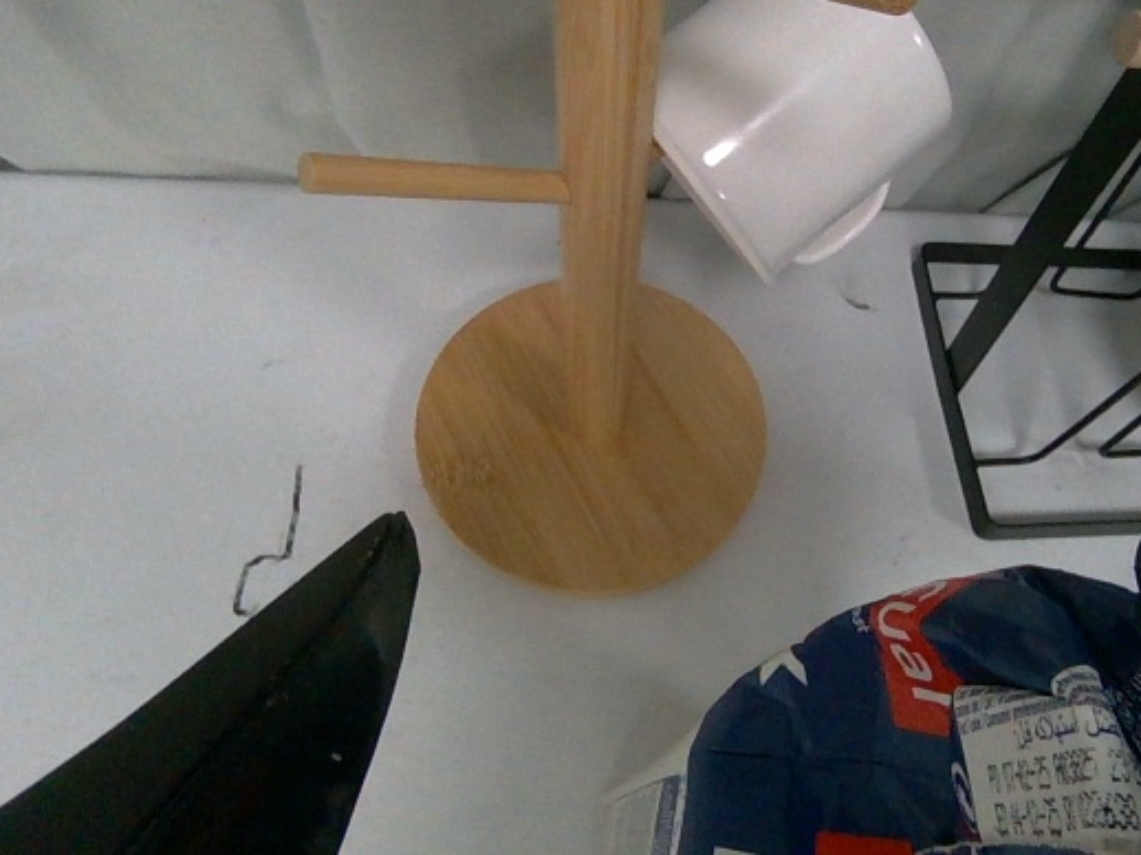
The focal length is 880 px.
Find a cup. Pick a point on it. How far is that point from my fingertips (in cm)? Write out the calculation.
Where the fingertips would meet: at (757, 524), depth ≈ 10.2 cm
Cup: at (796, 100), depth ≈ 20.9 cm
Ahead = object depth − fingertip depth = 20.9 − 10.2 = 10.7 cm
Right of the fingertips ≈ 1.9 cm
Down from the fingertips ≈ -7.8 cm
Total distance = √(ahead² + right² + down²) = √(10.7² + 1.9² + (-7.8)²) = 13.4 cm
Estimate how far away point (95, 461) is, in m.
0.306
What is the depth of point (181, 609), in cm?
28.3
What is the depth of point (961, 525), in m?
0.328
